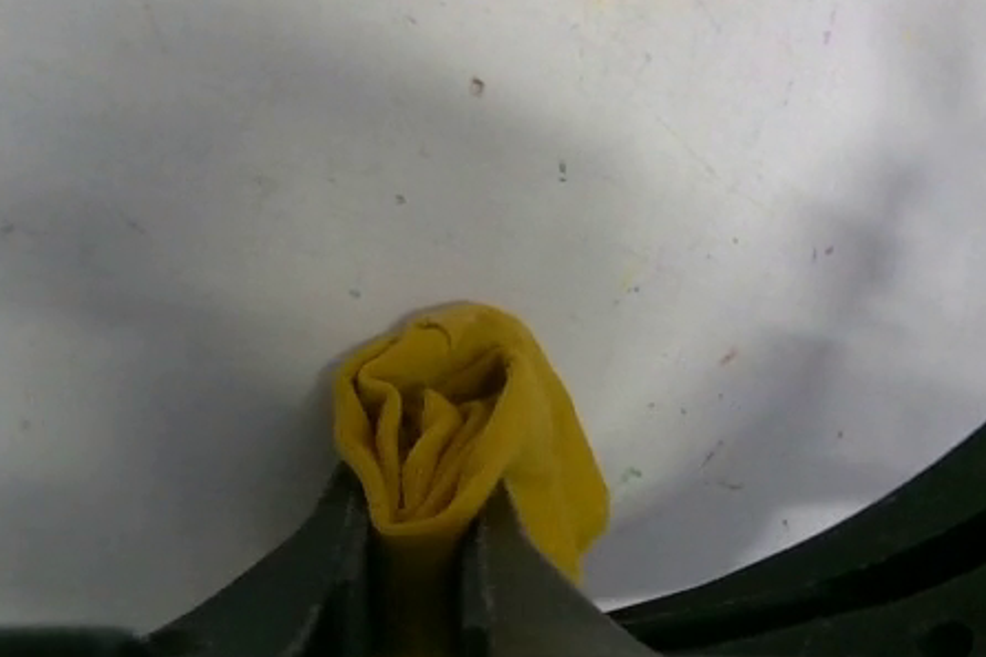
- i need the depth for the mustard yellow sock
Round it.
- 14cm
